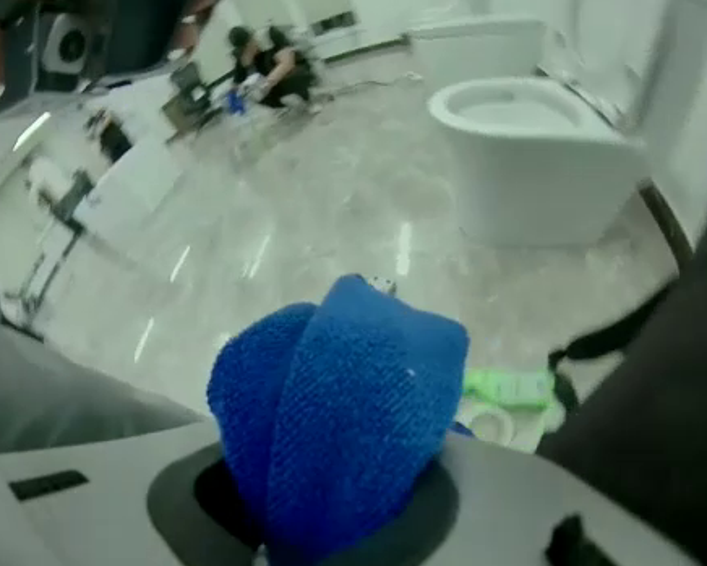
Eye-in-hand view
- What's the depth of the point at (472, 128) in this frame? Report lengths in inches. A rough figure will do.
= 18
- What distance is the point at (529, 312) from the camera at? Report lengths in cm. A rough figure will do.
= 62
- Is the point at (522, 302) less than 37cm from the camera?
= no
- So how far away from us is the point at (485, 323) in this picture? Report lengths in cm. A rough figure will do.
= 64
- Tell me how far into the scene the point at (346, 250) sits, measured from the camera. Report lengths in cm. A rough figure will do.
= 94
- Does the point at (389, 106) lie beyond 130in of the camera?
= no
